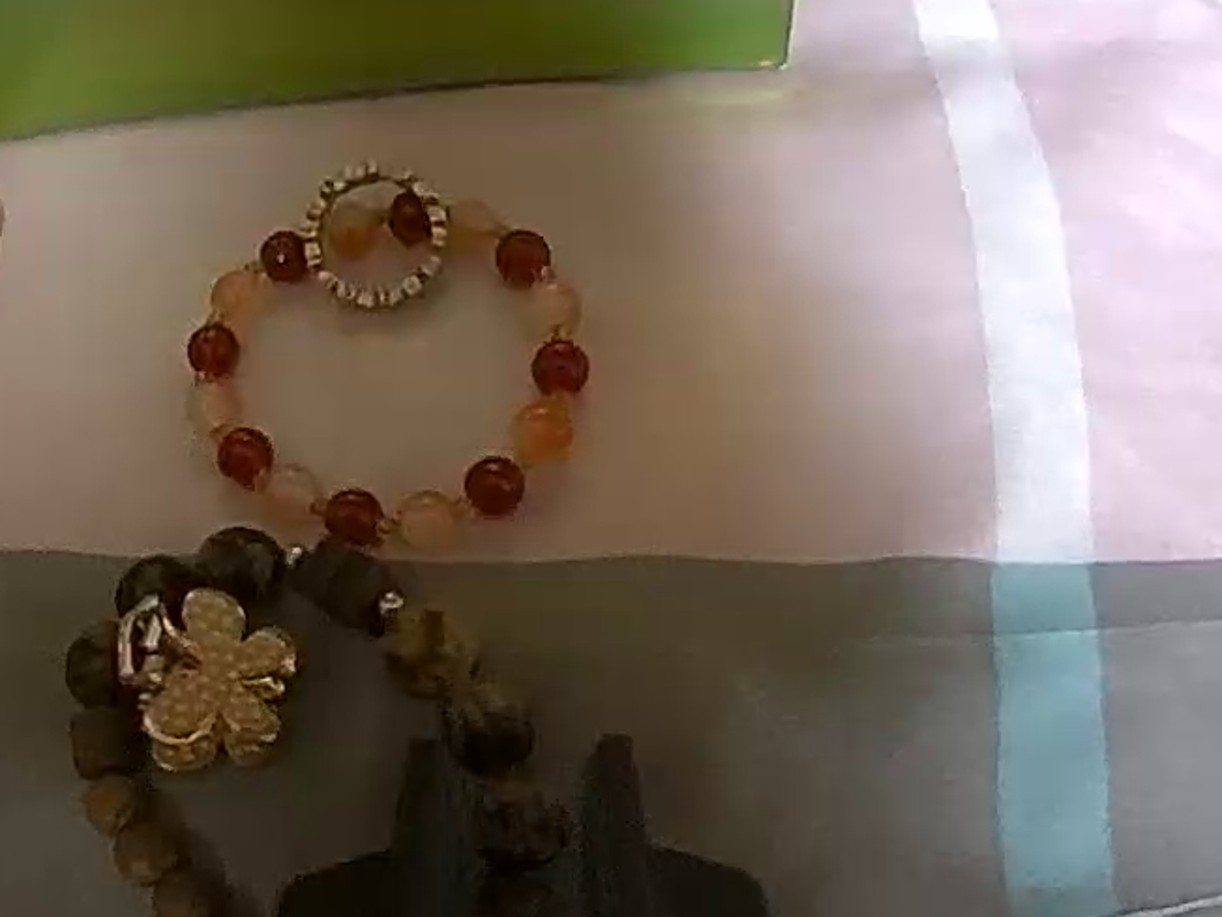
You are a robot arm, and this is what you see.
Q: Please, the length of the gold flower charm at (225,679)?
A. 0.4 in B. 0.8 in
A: B. 0.8 in
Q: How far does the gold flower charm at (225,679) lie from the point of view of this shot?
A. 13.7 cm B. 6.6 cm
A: A. 13.7 cm
